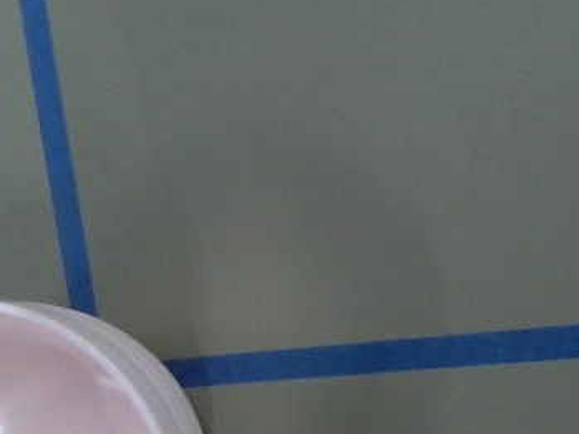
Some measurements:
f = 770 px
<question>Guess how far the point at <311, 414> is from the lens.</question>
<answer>246 millimetres</answer>
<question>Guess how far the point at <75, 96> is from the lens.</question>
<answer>265 millimetres</answer>
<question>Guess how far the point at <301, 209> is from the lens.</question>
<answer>243 millimetres</answer>
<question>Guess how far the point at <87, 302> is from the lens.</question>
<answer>269 millimetres</answer>
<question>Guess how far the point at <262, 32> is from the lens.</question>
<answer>243 millimetres</answer>
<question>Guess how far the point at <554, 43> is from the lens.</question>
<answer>216 millimetres</answer>
